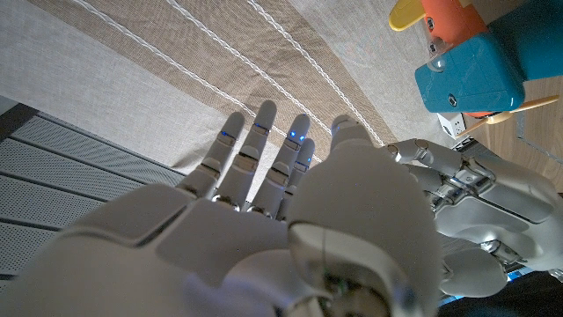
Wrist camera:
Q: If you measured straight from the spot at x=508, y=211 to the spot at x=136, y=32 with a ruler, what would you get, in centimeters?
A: Close to 66.7 cm.
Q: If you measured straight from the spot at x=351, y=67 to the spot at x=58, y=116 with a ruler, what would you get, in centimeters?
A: Close to 80.4 cm.
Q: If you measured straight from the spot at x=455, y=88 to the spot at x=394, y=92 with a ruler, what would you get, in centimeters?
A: Close to 38.2 cm.
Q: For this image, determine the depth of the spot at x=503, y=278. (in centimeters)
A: Around 19.7 cm.
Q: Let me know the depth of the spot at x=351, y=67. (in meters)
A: I'd estimate 0.584 m.
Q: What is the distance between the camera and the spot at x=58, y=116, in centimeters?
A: That's 50.7 cm.
